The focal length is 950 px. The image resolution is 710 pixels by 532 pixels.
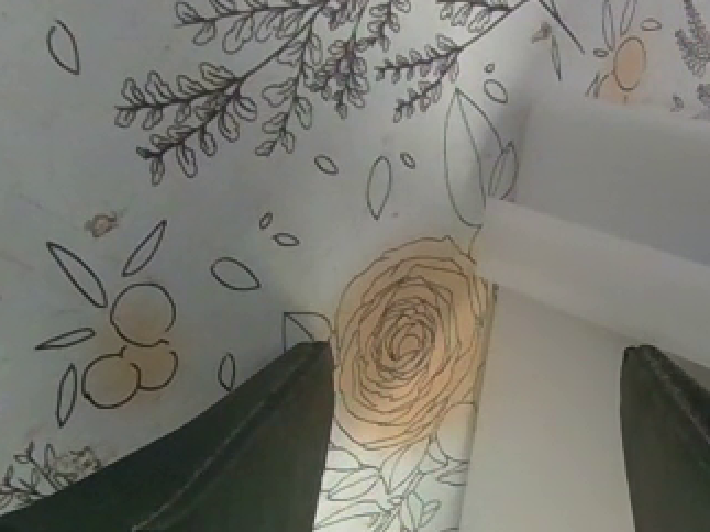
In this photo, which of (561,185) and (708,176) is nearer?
(708,176)

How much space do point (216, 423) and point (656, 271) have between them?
0.220 feet

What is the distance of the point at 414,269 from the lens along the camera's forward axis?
0.161 metres

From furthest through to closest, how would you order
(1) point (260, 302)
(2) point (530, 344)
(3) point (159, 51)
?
(2) point (530, 344) → (1) point (260, 302) → (3) point (159, 51)

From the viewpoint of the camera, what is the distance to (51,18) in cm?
11.5

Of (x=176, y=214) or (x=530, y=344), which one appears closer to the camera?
(x=176, y=214)

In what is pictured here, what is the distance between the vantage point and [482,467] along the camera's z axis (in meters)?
0.181

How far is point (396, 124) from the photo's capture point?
0.150 m

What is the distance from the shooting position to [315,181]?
5.67 inches

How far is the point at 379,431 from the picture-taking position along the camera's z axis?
0.167m

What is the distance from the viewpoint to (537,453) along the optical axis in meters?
0.169

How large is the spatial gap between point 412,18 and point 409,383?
6.3 centimetres

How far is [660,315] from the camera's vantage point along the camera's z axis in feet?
0.443

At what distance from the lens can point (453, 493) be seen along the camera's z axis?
7.27 inches

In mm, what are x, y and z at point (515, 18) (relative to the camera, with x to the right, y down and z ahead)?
(28, -43, 160)

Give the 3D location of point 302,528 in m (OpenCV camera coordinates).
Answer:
(-0.007, 0.037, 0.135)

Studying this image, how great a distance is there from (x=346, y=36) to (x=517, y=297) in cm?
5.9

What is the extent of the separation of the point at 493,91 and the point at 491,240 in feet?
0.085

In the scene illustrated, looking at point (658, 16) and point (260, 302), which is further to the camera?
point (658, 16)

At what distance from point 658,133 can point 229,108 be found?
6.8 centimetres

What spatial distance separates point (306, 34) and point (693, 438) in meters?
0.077

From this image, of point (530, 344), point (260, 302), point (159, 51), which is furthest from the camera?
point (530, 344)

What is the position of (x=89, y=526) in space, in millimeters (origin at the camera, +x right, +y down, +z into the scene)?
(-21, 21, 82)
